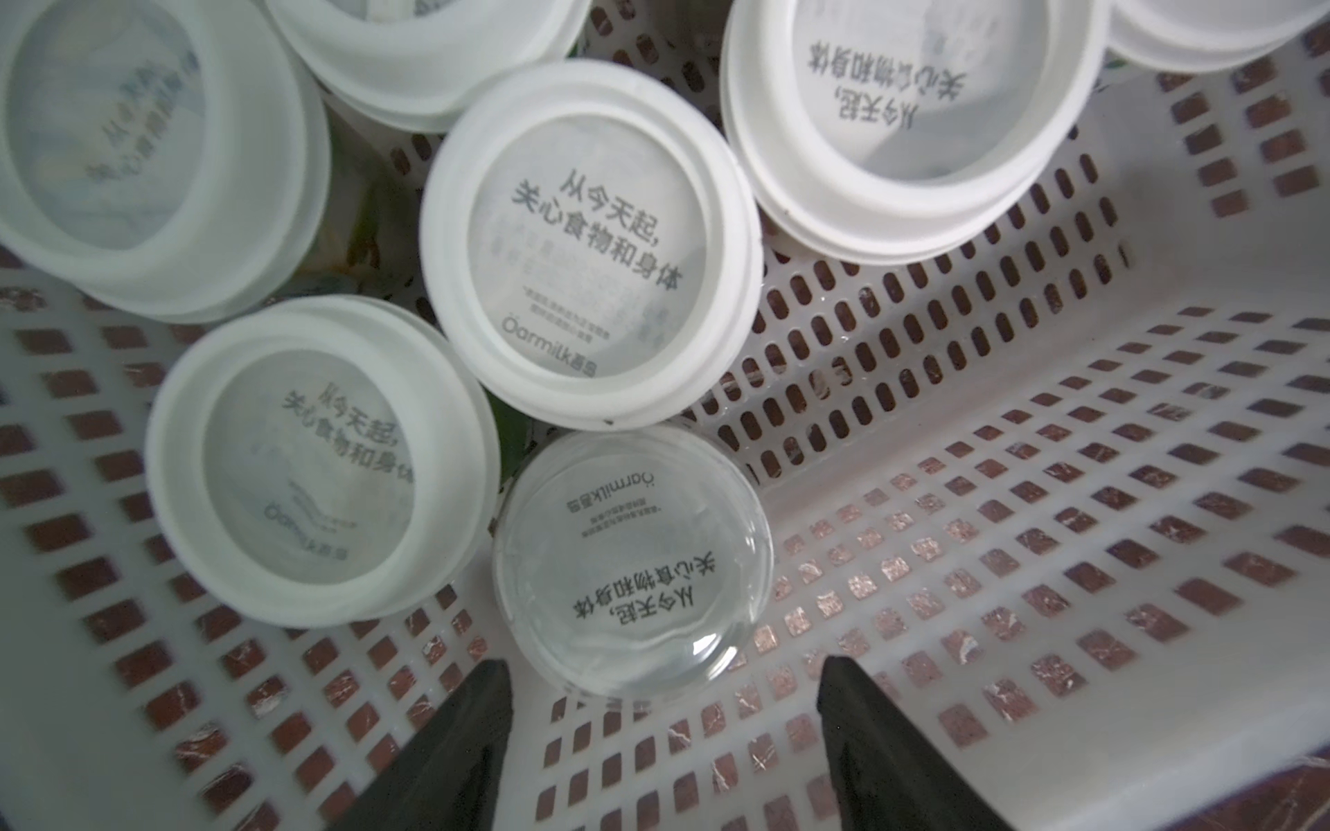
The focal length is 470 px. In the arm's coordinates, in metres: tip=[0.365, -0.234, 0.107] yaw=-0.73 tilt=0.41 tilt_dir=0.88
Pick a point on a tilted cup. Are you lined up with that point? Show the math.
Tilted cup: pixel (634, 560)
Spot straight below the gripper: (666, 612)
Gap right in the picture ≈ -0.008 m
Gap up in the picture ≈ 0.013 m
Picture right, in the arm's axes = (cos(yaw), sin(yaw)) = (cos(-0.73), sin(-0.73)) = (0.745, -0.667)
Picture up, in the arm's axes = (-sin(yaw), cos(yaw)) = (0.667, 0.745)
Move = gap right × picture right + gap up × picture up = -0.008 × (0.745, -0.667) + 0.013 × (0.667, 0.745) = (0.003, 0.015) m
Target = tip + move = (0.365, -0.234) + (0.003, 0.015) = (0.368, -0.219) m
Distance to move = √(0.003² + 0.015²) = 0.015 m
Lined up (within 0.02 m)? 0.015 < 0.02, so yes
